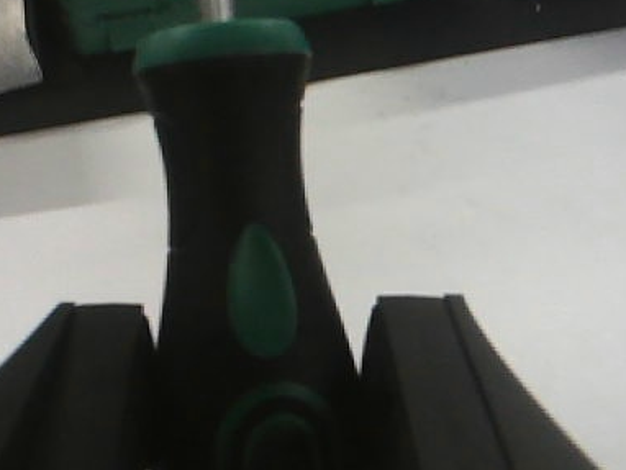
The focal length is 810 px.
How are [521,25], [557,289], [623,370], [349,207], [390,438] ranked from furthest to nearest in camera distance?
[521,25] > [349,207] > [557,289] > [623,370] > [390,438]

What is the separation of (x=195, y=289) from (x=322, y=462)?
0.027 m

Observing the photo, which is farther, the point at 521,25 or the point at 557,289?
the point at 521,25

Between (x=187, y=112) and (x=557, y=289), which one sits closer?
(x=187, y=112)

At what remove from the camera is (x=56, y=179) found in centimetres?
62.5

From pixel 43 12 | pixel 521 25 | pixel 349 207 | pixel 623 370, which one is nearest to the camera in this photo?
pixel 623 370

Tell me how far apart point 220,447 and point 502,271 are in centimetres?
50.6

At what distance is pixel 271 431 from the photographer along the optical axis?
0.104 metres

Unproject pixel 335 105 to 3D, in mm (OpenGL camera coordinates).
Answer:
(20, 113, -705)

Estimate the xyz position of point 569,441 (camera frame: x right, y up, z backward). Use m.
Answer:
(0.026, -0.021, -0.088)

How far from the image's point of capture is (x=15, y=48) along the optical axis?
1.868ft

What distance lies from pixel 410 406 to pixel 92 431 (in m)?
0.033

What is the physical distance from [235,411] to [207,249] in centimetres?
2.1

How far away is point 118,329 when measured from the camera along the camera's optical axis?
10.4cm

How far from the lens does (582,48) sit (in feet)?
2.564

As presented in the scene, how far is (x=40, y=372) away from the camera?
0.093 meters

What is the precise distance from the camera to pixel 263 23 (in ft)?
0.435

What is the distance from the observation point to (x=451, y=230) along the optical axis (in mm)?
613

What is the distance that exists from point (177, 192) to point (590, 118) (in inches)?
25.97

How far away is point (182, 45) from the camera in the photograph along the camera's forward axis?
10.6cm

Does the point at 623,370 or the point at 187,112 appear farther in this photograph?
the point at 623,370

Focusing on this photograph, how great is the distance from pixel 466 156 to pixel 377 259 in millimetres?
139

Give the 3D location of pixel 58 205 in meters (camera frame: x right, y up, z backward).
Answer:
(-0.193, 0.022, -0.606)
